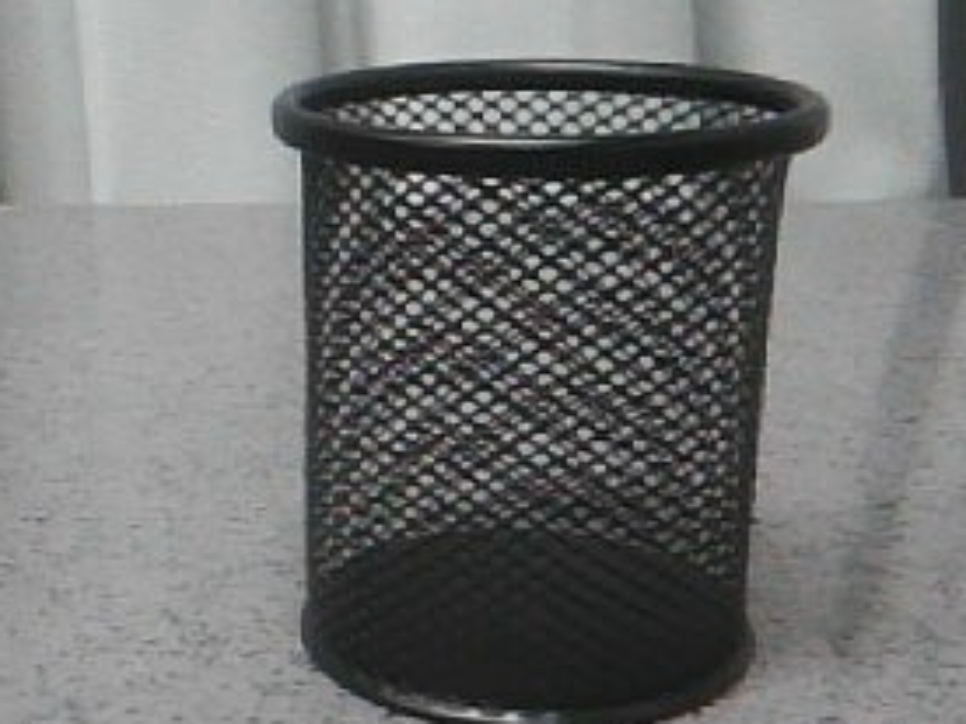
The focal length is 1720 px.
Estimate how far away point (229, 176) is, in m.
0.67
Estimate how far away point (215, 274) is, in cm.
68.6
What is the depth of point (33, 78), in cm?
70.2
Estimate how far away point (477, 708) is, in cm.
28.3
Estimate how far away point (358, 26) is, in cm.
70.1
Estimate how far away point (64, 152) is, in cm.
70.7
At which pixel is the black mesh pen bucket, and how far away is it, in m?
(537, 389), 0.259 m
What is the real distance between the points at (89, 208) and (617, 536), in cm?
49.0
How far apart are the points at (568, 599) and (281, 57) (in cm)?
44.5
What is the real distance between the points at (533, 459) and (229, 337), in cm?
44.5
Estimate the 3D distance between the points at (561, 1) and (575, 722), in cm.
43.6
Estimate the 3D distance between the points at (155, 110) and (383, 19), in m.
0.10
